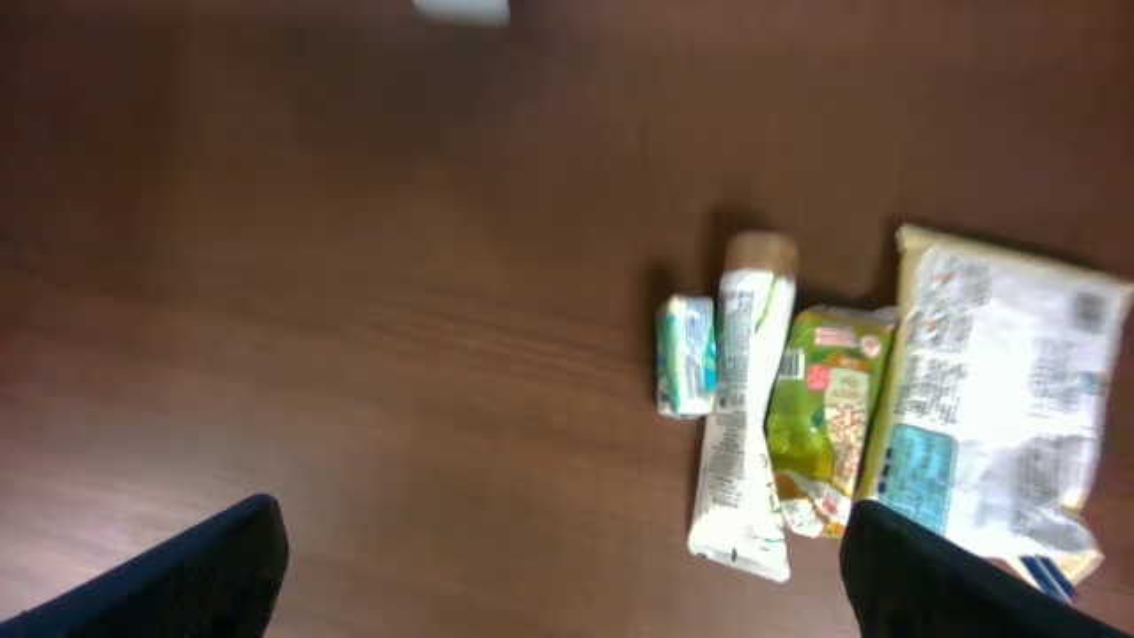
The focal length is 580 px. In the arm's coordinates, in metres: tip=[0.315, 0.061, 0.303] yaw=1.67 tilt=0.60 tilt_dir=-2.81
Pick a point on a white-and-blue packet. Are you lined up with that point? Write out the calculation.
White-and-blue packet: pixel (993, 399)
Going straight down, the gripper lands at: (633, 432)
Error right in the picture ≈ 0.211 m
Error up in the picture ≈ 0.024 m
Picture right, in the arm's axes = (cos(yaw), sin(yaw)) = (cos(1.67), sin(1.67)) = (-0.099, 0.995)
Picture up, in the arm's axes = (-sin(yaw), cos(yaw)) = (-0.995, -0.099)
Move = error right * picture right + error up * picture up = 0.211 * (-0.099, 0.995) + 0.024 * (-0.995, -0.099) = (-0.045, 0.208) m
Target = tip + move = (0.315, 0.061) + (-0.045, 0.208) = (0.270, 0.269) m
Length of the move = sqrt((-0.045)^2 + 0.208^2) = 0.213 m
Lined up (within 0.02 m)? 0.213 >= 0.02, so no
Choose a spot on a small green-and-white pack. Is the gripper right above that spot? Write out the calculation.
Small green-and-white pack: pixel (686, 357)
Going straight down, the gripper lands at: (633, 432)
Error right in the picture ≈ 0.036 m
Error up in the picture ≈ 0.050 m
Picture right, in the arm's axes = (cos(yaw), sin(yaw)) = (cos(1.67), sin(1.67)) = (-0.099, 0.995)
Picture up, in the arm's axes = (-sin(yaw), cos(yaw)) = (-0.995, -0.099)
Move = error right * picture right + error up * picture up = 0.036 * (-0.099, 0.995) + 0.050 * (-0.995, -0.099) = (-0.053, 0.031) m
Target = tip + move = (0.315, 0.061) + (-0.053, 0.031) = (0.262, 0.092) m
Length of the move = sqrt((-0.053)^2 + 0.031^2) = 0.061 m
Lined up (within 0.02 m)? 0.061 >= 0.02, so no
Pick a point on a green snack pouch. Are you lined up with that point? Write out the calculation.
Green snack pouch: pixel (831, 399)
Going straight down, the gripper lands at: (633, 432)
Error right in the picture ≈ 0.123 m
Error up in the picture ≈ 0.024 m
Picture right, in the arm's axes = (cos(yaw), sin(yaw)) = (cos(1.67), sin(1.67)) = (-0.099, 0.995)
Picture up, in the arm's axes = (-sin(yaw), cos(yaw)) = (-0.995, -0.099)
Move = error right * picture right + error up * picture up = 0.123 * (-0.099, 0.995) + 0.024 * (-0.995, -0.099) = (-0.036, 0.120) m
Target = tip + move = (0.315, 0.061) + (-0.036, 0.120) = (0.279, 0.181) m
Length of the move = sqrt((-0.036)^2 + 0.120^2) = 0.125 m
Lined up (within 0.02 m)? 0.125 >= 0.02, so no
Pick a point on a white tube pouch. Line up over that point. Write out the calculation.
White tube pouch: pixel (748, 426)
Going straight down, the gripper lands at: (633, 432)
Error right in the picture ≈ 0.073 m
Error up in the picture ≈ 0.007 m
Picture right, in the arm's axes = (cos(yaw), sin(yaw)) = (cos(1.67), sin(1.67)) = (-0.099, 0.995)
Picture up, in the arm's axes = (-sin(yaw), cos(yaw)) = (-0.995, -0.099)
Move = error right * picture right + error up * picture up = 0.073 * (-0.099, 0.995) + 0.007 * (-0.995, -0.099) = (-0.014, 0.072) m
Target = tip + move = (0.315, 0.061) + (-0.014, 0.072) = (0.301, 0.133) m
Length of the move = sqrt((-0.014)^2 + 0.072^2) = 0.073 m
Lined up before the move (within 0.02 m)? 0.073 >= 0.02, so no
